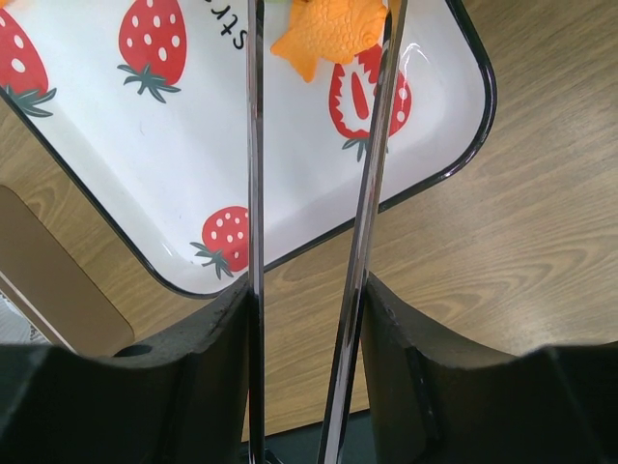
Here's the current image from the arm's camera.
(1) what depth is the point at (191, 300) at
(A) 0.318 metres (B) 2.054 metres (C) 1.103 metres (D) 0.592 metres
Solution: A
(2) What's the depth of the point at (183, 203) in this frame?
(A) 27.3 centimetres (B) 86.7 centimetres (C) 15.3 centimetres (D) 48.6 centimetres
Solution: A
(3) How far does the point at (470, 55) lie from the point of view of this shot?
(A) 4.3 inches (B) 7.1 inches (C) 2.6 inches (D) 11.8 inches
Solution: B
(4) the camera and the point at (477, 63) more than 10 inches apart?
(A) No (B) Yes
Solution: A
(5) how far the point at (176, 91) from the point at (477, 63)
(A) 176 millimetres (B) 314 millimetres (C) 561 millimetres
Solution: A
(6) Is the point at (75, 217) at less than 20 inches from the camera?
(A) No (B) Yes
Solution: B
